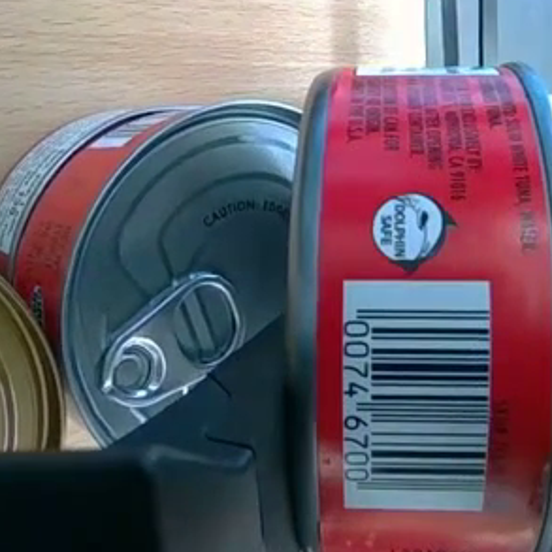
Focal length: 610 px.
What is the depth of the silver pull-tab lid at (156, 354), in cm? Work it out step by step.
Actual size: about 3.1 cm
Endpoints: (108, 396), (233, 290)
Size in pixels = sqrt((233 - 108)^2 + (396 - 290)^2) = 164 px
Distance = focal length * actual size / size in pixels = 610 * 3.1 / 164 = 11.5 cm
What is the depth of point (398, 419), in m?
0.073
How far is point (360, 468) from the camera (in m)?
0.073
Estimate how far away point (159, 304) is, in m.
0.118
